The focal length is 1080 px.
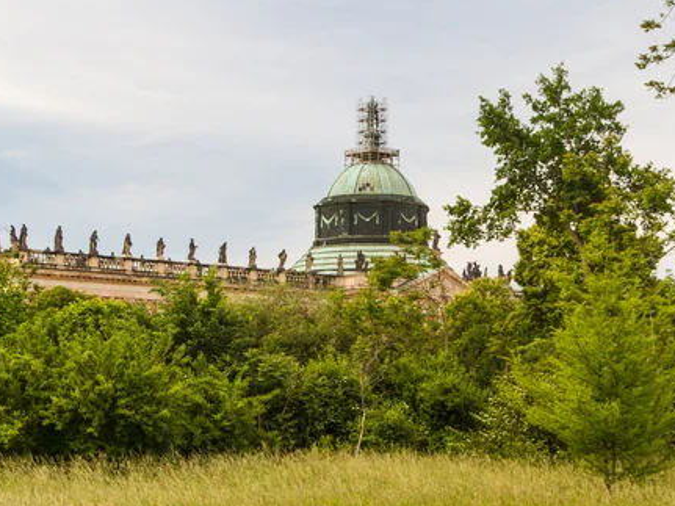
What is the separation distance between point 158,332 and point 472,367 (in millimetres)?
11943

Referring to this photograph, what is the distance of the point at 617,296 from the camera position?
20601 mm

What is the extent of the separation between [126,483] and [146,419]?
3.13 m

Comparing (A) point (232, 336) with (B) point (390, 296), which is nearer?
(A) point (232, 336)

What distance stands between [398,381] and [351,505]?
13206mm

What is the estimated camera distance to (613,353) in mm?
16891

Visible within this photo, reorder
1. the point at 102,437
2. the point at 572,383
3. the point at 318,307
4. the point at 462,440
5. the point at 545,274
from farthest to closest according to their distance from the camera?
the point at 318,307
the point at 545,274
the point at 462,440
the point at 102,437
the point at 572,383

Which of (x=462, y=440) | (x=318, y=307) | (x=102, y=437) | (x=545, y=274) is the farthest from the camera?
(x=318, y=307)

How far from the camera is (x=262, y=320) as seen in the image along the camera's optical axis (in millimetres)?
39955

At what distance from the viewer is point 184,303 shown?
89.0 feet

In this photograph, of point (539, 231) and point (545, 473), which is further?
point (539, 231)

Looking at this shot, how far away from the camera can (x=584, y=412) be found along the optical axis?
55.3 feet

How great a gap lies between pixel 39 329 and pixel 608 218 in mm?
15716

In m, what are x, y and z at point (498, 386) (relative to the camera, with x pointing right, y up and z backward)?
(3.78, -3.12, -25.21)

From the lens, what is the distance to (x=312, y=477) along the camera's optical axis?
19.0 metres

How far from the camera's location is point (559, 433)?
17.6 m

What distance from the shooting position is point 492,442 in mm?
25187

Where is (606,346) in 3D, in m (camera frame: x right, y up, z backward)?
(4.23, -1.48, -16.86)

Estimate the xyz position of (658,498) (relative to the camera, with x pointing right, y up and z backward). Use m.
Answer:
(4.77, -3.66, -15.93)

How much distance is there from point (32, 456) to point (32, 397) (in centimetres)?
127

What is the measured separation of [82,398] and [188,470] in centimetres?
259

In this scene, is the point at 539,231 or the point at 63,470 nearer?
the point at 63,470

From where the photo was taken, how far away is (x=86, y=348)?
21772mm
